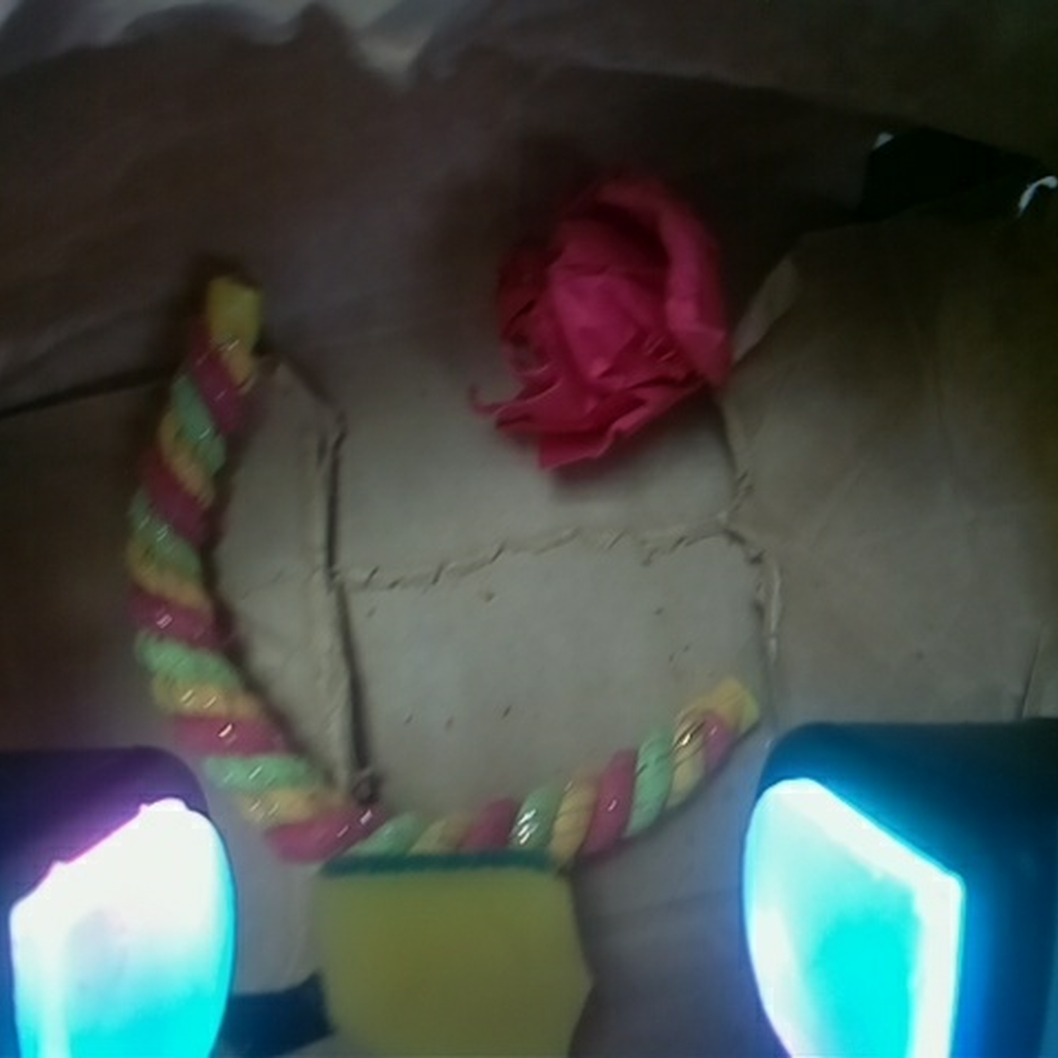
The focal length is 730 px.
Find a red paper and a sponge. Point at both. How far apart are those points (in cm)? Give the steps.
Red paper: pixel (607, 322), depth ≈ 14.2 cm
Sponge: pixel (450, 962), depth ≈ 12.7 cm
Gap across the image ≈ 12.2 cm
Depth gap = 14.2 - 12.7 = 1.5 cm
Distance = √(gap across the image² + depth gap²) = √(12.2² + 1.5²) = 12.3 cm
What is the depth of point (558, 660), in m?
0.180
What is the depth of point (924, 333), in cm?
16.9
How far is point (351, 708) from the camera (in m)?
0.180
